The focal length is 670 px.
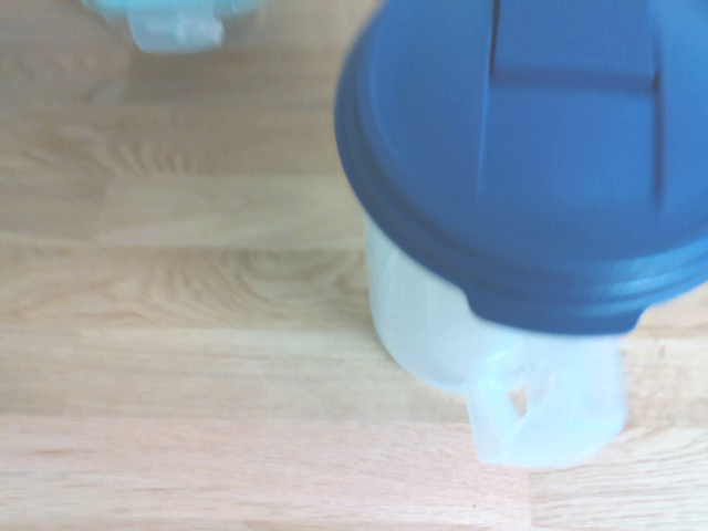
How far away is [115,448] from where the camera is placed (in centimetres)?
35.9

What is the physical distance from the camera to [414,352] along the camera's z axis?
1.101ft

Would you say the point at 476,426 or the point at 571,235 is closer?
the point at 571,235

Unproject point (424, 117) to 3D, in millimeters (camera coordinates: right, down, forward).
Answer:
(19, -39, 186)

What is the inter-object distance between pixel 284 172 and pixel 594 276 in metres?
0.273

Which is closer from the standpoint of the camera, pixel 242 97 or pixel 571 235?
pixel 571 235

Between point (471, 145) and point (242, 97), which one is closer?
point (471, 145)

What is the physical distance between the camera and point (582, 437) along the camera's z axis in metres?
0.351

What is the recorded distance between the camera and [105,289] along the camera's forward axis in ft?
1.279

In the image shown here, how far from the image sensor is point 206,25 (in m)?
0.404

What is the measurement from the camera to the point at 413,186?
178 mm

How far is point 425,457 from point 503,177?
0.717ft

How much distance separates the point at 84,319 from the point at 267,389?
11.3cm

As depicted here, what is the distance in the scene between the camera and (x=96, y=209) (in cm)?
40.8

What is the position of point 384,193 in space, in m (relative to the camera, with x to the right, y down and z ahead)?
(0.008, -0.018, 0.184)

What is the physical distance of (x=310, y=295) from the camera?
15.27 inches

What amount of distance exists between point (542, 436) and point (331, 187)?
0.187m

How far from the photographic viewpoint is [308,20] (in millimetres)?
454

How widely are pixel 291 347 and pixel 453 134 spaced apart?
0.722 ft

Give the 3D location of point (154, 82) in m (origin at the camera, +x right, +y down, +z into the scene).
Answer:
(-0.130, -0.115, 0.439)

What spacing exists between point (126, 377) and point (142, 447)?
0.039 meters
